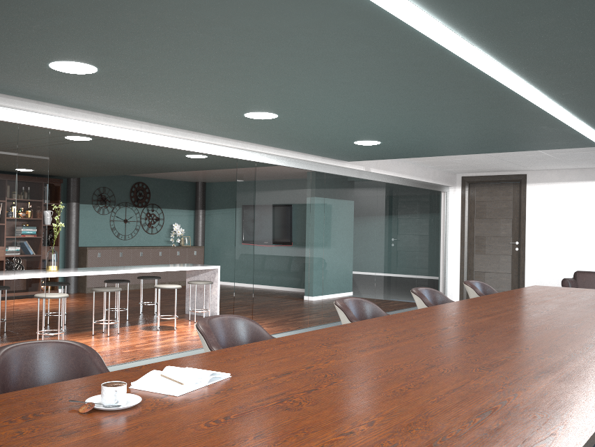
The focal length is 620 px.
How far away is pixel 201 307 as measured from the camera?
8.43 m

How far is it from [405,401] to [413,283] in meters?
7.63

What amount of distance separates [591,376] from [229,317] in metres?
1.62

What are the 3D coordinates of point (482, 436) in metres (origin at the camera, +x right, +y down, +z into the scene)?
(0.44, 0.50, 1.47)

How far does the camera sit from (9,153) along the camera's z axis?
4.14 metres

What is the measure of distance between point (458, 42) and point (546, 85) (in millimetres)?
1065

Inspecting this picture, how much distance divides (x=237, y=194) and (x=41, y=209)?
2.11 m

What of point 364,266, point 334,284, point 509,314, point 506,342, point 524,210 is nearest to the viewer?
point 506,342

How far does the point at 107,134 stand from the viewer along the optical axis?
4757 millimetres

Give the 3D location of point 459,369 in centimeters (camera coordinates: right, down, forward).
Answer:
(57, 51, 219)

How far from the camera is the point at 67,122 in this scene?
448cm

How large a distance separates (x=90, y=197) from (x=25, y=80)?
26.9 feet

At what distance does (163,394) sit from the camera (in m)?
1.76

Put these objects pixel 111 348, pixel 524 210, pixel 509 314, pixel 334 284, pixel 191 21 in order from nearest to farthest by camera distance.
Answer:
pixel 191 21
pixel 509 314
pixel 111 348
pixel 334 284
pixel 524 210

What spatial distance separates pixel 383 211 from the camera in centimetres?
845

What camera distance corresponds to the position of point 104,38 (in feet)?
9.11

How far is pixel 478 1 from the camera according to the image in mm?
2276

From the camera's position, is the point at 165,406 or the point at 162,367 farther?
the point at 162,367

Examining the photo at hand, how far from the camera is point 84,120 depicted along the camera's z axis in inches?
179

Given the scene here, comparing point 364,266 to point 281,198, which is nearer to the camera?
point 281,198

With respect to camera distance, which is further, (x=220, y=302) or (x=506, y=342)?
(x=220, y=302)

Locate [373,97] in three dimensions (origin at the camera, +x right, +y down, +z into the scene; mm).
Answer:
(477, -792, 3915)

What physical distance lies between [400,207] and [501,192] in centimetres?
208
